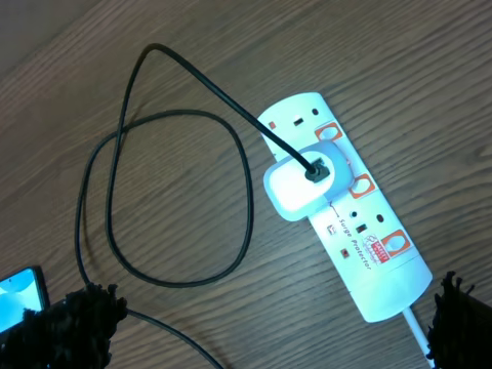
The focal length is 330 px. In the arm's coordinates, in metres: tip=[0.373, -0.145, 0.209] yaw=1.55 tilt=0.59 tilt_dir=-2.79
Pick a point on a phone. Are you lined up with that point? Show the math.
Phone: pixel (17, 293)
Spot straight below the gripper: (333, 250)
Error right in the picture ≈ -0.366 m
Error up in the picture ≈ -0.061 m
Picture right, in the arm's axes = (cos(yaw), sin(yaw)) = (cos(1.55), sin(1.55)) = (0.021, 1.000)
Picture up, in the arm's axes = (-sin(yaw), cos(yaw)) = (-1.000, 0.021)
Move = error right · picture right + error up · picture up = -0.366 · (0.021, 1.000) + (-0.061) · (-1.000, 0.021) = (0.053, -0.367) m
Target = tip + move = (0.373, -0.145) + (0.053, -0.367) = (0.426, -0.512) m
Length of the move = √(0.053² + (-0.367)²) = 0.371 m
Lined up (within 0.02 m)? 0.371 ≥ 0.02, so no
